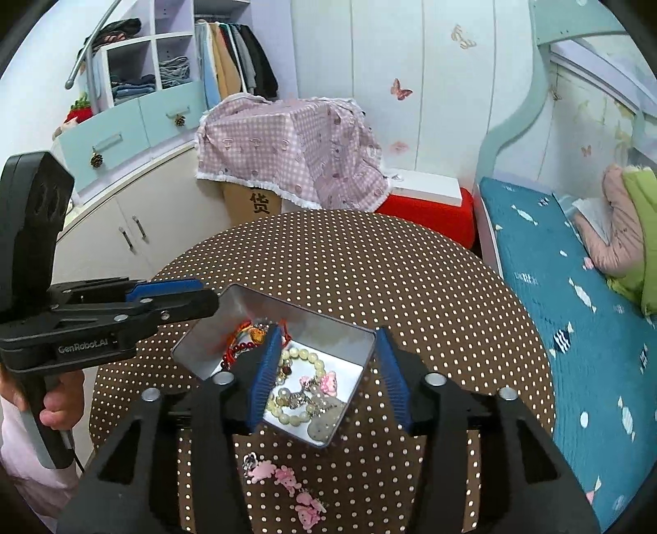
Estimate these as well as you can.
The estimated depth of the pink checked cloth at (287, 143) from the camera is 804 mm.
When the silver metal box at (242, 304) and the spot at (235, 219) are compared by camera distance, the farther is the spot at (235, 219).
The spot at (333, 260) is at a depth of 347 mm.
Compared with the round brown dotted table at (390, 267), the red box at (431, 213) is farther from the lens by 846 mm.
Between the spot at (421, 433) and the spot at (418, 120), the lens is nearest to the spot at (421, 433).
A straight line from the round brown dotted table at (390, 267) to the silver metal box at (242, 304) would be 193 mm long.
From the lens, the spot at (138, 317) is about 95 mm away.
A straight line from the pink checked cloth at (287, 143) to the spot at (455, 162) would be 1012 mm long.
